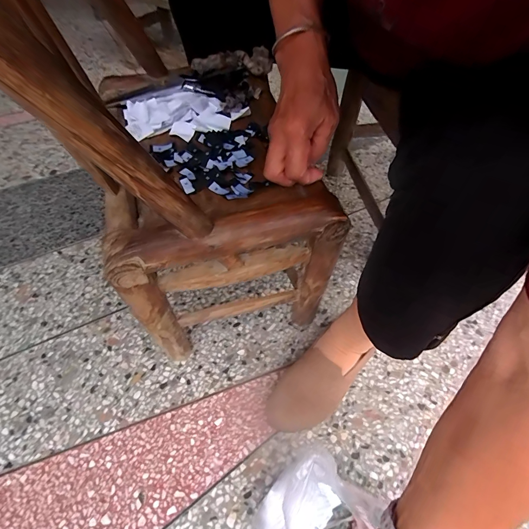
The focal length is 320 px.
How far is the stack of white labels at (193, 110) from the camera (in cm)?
45.8
